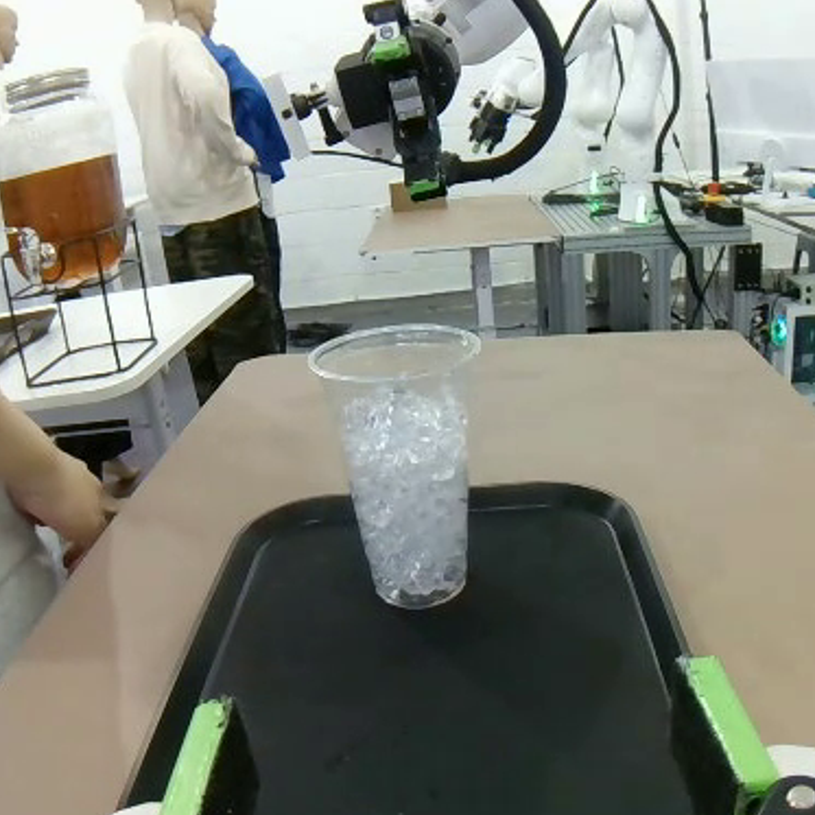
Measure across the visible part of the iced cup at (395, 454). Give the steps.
Real size: about 16.2 cm
Edge pixels: (395, 326), (395, 604)
Size in pixels = 604 - 326 = 278 px
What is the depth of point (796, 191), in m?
2.28
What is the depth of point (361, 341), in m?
0.46
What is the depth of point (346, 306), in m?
4.16
